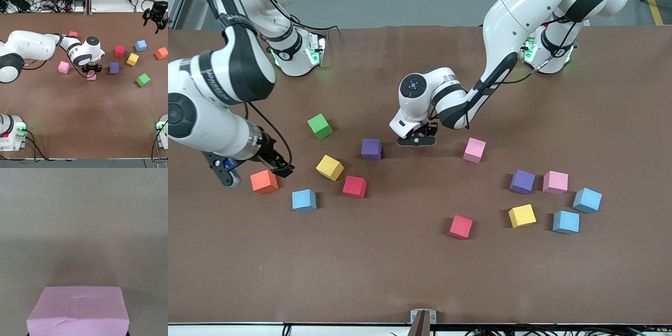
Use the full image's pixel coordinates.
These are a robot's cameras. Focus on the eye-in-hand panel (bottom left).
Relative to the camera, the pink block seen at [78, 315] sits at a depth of 13 cm.
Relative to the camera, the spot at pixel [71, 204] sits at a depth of 16 cm.
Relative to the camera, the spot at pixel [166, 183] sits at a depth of 16 cm.
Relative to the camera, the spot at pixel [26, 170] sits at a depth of 16 cm.
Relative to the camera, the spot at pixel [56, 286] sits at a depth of 18 cm.
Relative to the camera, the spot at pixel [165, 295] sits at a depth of 17 cm.
